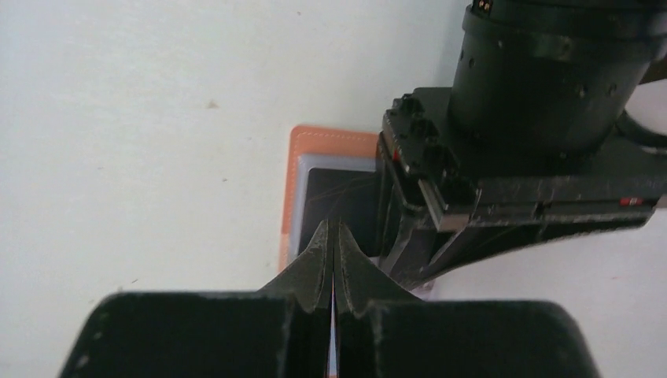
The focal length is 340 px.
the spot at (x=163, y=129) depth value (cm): 15.4
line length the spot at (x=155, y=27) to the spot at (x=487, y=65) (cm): 13.5
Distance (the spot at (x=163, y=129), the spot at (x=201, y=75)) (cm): 3.0
